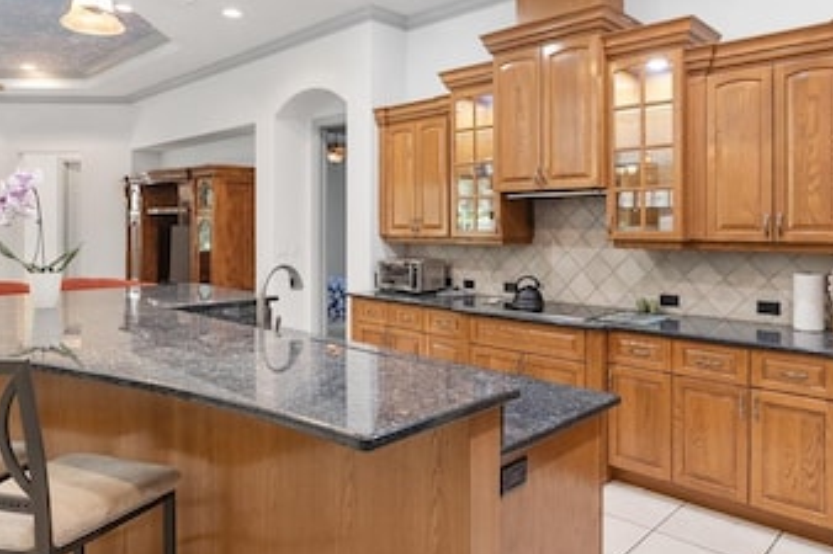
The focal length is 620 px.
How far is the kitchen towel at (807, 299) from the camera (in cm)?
306.2
